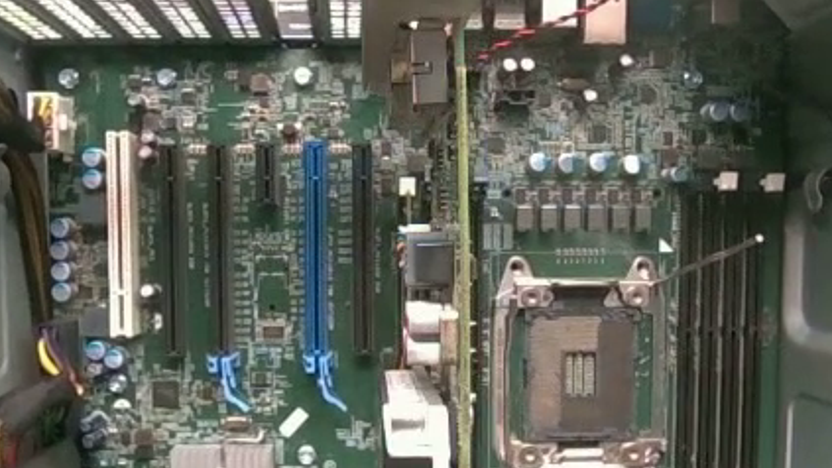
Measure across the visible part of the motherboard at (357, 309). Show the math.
Physical size ~ 31.1 cm
Opposite edges: (64, 318), (776, 297)
Size in pixels = sqrt((776 - 64)**2 + (318 - 297)**2) = 712 px
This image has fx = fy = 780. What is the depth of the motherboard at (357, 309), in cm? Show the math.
Distance from the camera = focal length * physical size / size in pixels = 780 * 31.1 / 712 = 34.1 cm
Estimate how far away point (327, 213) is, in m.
0.33
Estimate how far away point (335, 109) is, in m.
0.33
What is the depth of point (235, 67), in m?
0.33
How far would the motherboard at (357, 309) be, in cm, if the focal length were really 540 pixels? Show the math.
Distance from the camera = focal length * physical size / size in pixels = 540 * 31.1 / 712 = 23.6 cm
